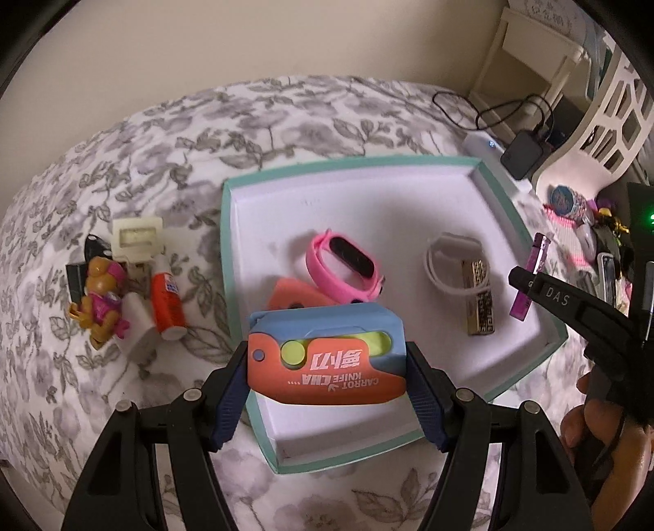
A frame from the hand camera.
What distance separates the floral bedspread at [286, 106] from the camera?
It's roughly 28.9cm from the lens.

i need the depth for the spot at pixel [338, 367]
Roughly 9.8cm.

Do you think the teal-rimmed tray at [227, 253] or the orange-and-blue carrot knife toy at [327, 358] is closer to the camera?
The orange-and-blue carrot knife toy is closer to the camera.

Let me know the depth of the spot at pixel [339, 293].
Its depth is about 16.0cm.

Q: distance between the orange-and-blue carrot knife toy at [327, 358] and the teal-rimmed tray at [227, 253]?
roughly 11.5cm

Need to know if the spot at pixel [267, 206] is further from the camera than the spot at pixel [137, 127].
no

